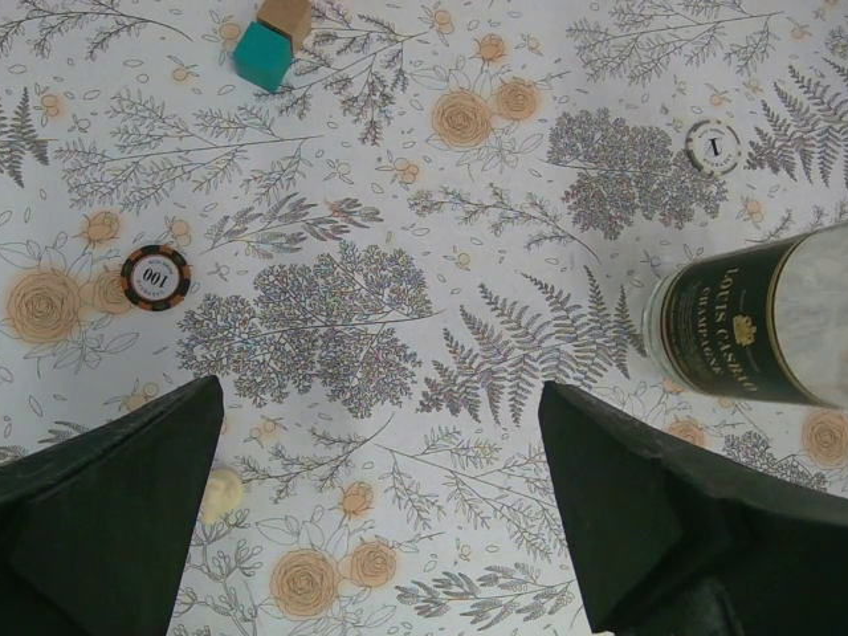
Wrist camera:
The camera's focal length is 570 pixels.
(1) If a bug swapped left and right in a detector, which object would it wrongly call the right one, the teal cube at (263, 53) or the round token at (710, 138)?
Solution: The teal cube.
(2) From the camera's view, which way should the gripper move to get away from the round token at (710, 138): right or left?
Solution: Left.
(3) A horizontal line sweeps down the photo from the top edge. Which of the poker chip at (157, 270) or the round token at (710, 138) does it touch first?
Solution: The round token.
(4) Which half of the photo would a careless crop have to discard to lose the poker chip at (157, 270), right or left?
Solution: Left.
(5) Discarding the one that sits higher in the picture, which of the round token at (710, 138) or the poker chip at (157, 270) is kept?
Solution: The poker chip.
